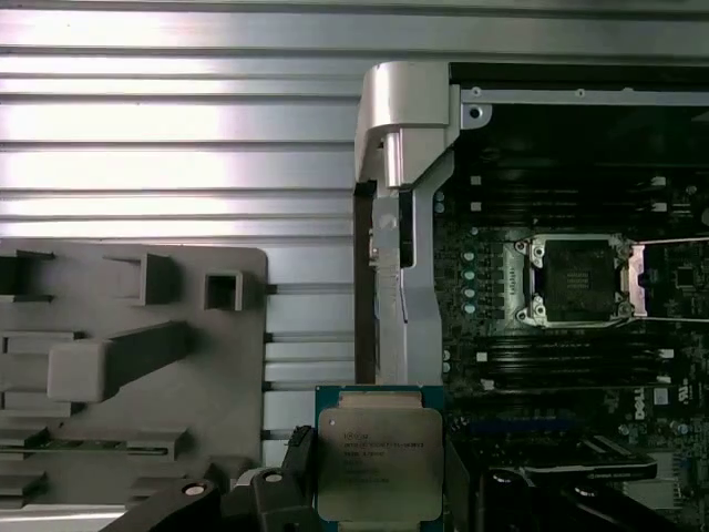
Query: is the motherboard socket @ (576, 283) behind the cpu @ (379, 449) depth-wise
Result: yes
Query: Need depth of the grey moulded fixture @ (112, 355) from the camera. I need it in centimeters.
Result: Estimated at 22.4cm.
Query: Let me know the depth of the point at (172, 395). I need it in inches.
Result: The depth is 13.8in.
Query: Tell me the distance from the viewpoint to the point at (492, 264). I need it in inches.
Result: Around 13.7in.
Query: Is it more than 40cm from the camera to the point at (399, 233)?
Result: no
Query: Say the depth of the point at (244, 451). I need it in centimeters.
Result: Somewhere near 35.3cm.
